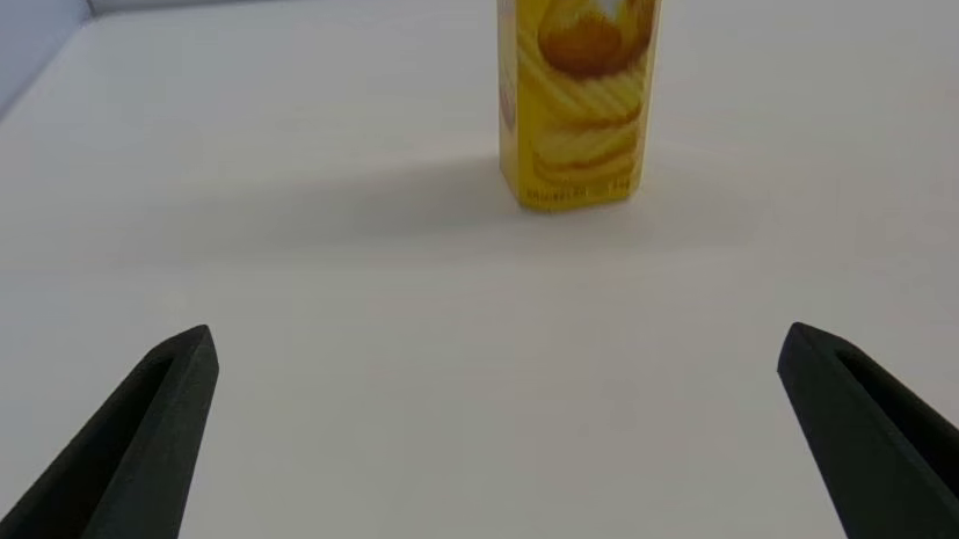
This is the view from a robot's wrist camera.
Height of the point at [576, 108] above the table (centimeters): 5
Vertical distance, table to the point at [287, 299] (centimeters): 0
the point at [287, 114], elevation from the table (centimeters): 0
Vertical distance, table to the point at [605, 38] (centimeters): 8
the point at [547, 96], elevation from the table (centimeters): 6
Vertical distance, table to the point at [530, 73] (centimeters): 7
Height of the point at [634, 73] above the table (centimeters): 6
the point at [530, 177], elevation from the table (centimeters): 2
